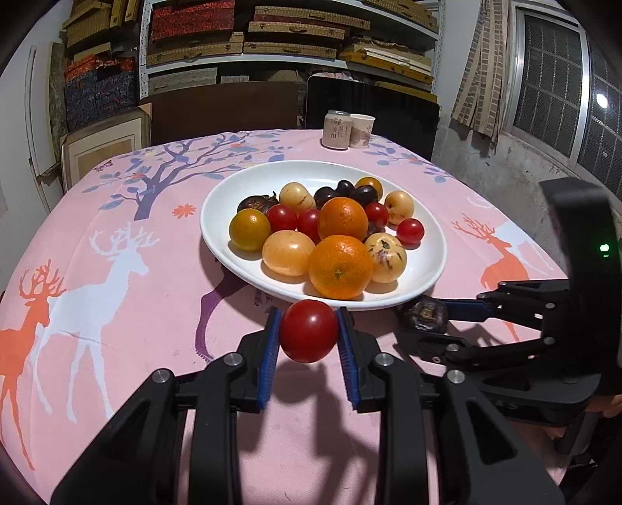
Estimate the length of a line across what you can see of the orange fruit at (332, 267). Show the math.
Actual span: about 4.6 cm
Endpoints: (308, 267), (373, 267)
Span in the image = 373 - 308 = 65 px
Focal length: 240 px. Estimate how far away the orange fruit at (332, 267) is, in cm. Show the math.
Distance from the camera = focal length * actual span / span in the image = 240 * 4.6 / 65 = 17.0 cm
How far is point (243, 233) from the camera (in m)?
0.194
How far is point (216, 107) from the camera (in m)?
1.039
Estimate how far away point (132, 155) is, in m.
0.443
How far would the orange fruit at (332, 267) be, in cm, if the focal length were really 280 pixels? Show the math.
Distance from the camera = focal length * actual span / span in the image = 280 * 4.6 / 65 = 19.8 cm
